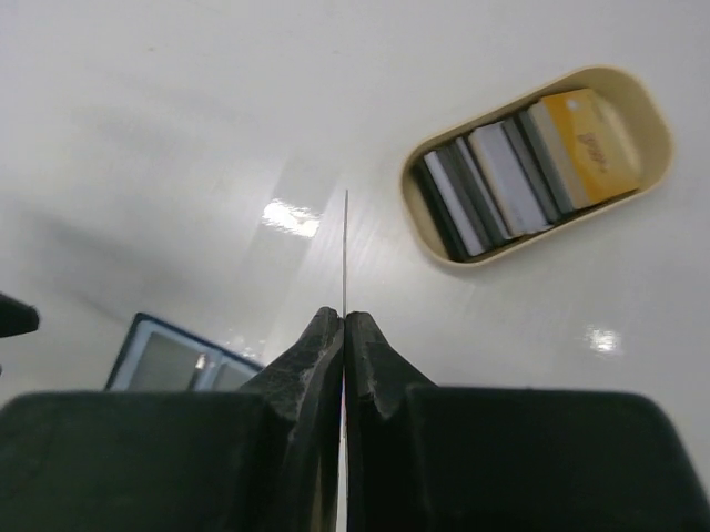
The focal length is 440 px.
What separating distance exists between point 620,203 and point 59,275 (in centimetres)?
46.7

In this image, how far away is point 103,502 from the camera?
1.10 inches

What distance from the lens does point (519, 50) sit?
35.7cm

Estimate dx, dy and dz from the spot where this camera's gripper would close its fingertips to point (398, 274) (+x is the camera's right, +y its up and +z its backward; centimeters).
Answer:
(4.0, 0.9, -20.3)

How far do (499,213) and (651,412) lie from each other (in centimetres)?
30.5

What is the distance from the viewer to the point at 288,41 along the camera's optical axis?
1.264ft

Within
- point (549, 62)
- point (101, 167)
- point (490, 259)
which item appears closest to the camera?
point (490, 259)

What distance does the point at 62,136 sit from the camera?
40.5 centimetres

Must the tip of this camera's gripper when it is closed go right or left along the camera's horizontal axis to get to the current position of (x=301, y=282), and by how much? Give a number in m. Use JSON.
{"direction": "left", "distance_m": 0.040}

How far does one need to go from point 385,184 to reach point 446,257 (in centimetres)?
7.9

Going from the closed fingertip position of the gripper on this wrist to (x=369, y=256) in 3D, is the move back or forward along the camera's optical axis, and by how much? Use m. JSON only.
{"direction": "forward", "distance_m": 0.208}

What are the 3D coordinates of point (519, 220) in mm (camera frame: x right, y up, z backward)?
(123, 31, -319)

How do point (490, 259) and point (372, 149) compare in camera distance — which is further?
point (372, 149)

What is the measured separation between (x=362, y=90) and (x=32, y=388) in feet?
1.287

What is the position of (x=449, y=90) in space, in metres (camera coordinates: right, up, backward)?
(0.081, 0.144, -0.362)

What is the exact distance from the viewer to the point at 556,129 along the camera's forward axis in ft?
1.042

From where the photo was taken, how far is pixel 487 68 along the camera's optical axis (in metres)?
0.359

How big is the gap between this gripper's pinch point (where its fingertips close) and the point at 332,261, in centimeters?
21.3

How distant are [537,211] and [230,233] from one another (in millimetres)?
247

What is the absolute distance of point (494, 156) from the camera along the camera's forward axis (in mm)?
325

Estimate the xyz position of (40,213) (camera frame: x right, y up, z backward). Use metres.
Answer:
(-0.289, 0.046, -0.400)

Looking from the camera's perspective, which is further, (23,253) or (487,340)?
(23,253)

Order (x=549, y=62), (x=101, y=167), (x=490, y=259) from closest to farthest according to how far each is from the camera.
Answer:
1. (x=490, y=259)
2. (x=549, y=62)
3. (x=101, y=167)

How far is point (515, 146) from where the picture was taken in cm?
32.4

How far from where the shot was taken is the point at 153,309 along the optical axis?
0.376 metres

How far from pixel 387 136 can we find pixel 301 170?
0.257 feet
